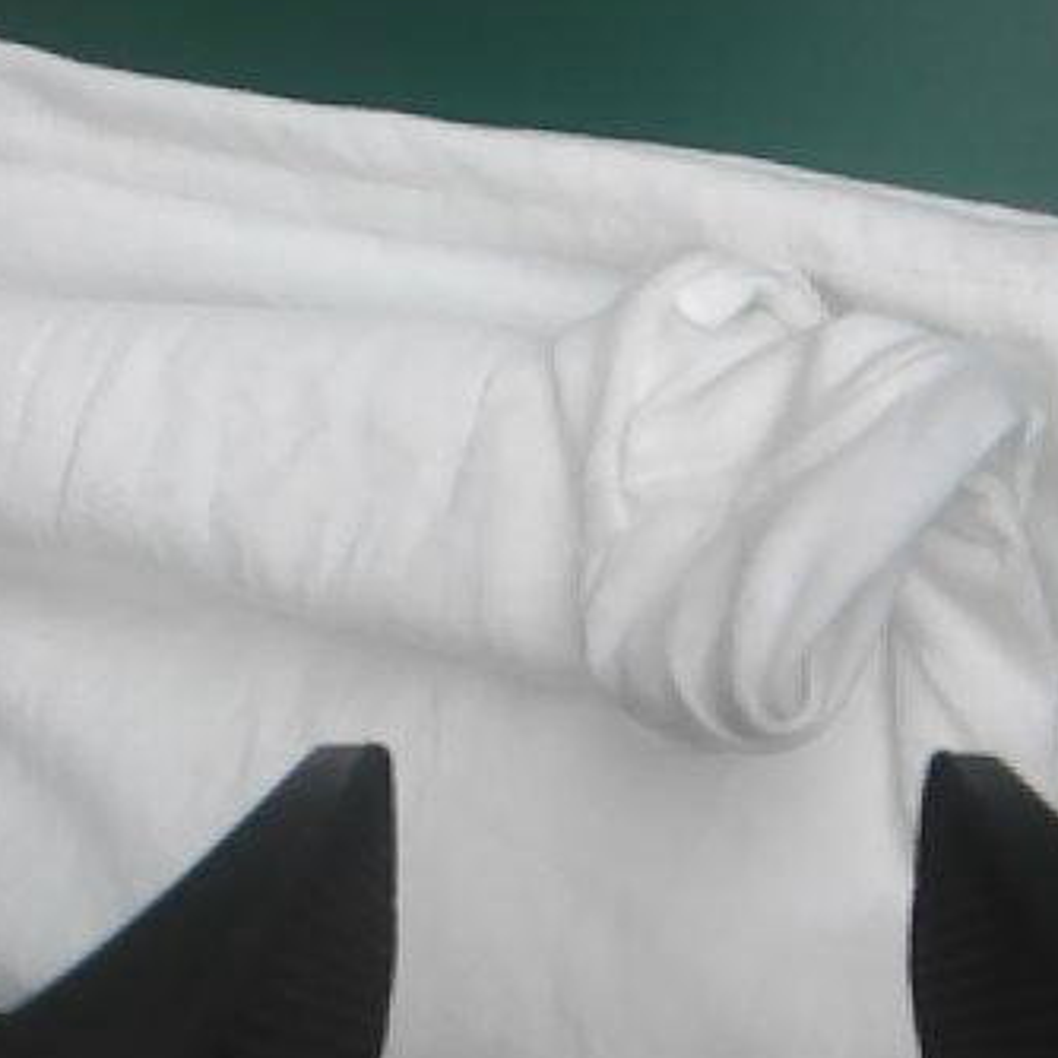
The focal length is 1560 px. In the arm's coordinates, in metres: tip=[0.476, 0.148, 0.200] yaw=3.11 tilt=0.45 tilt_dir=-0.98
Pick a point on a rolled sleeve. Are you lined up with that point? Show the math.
Rolled sleeve: pixel (787, 540)
Where the gripper would land: (770, 746)
Gap right in the image ≈ 0.000 m
Gap up in the image ≈ 0.022 m
Image right, in the arm's axes = (cos(yaw), sin(yaw)) = (cos(3.11), sin(3.11)) = (-1.000, 0.032)
Image up, in the arm's axes = (-sin(yaw), cos(yaw)) = (-0.032, -1.000)
Move = gap right * image right + gap up * image up = 0.000 * (-1.000, 0.032) + 0.022 * (-0.032, -1.000) = (-0.001, -0.022) m
New position = tip + move = (0.476, 0.148) + (-0.001, -0.022) = (0.475, 0.126) m
Distance to move = sqrt((-0.001)^2 + (-0.022)^2) = 0.022 m
Lined up (within 0.02 m)? 0.022 >= 0.02, so no
